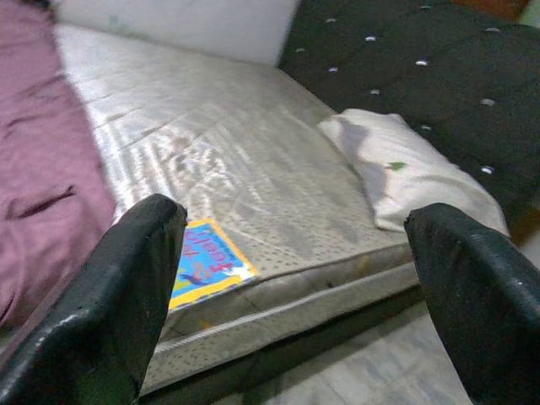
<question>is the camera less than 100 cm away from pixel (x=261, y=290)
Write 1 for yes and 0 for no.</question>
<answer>1</answer>
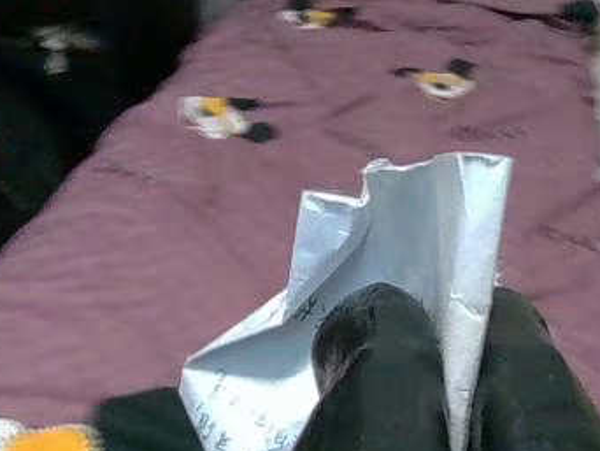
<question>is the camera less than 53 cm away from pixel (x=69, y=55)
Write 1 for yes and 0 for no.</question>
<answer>0</answer>
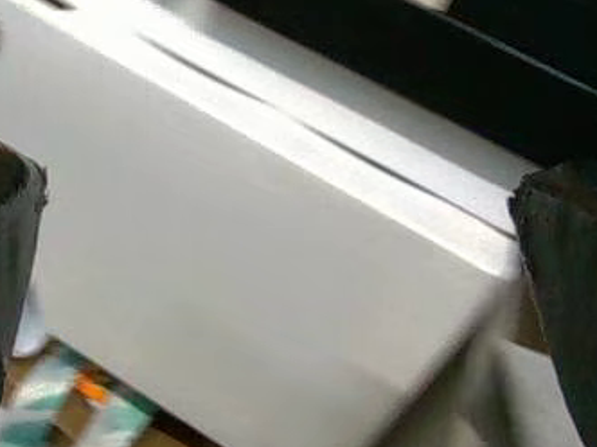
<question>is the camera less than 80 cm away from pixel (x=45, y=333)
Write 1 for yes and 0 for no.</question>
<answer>1</answer>
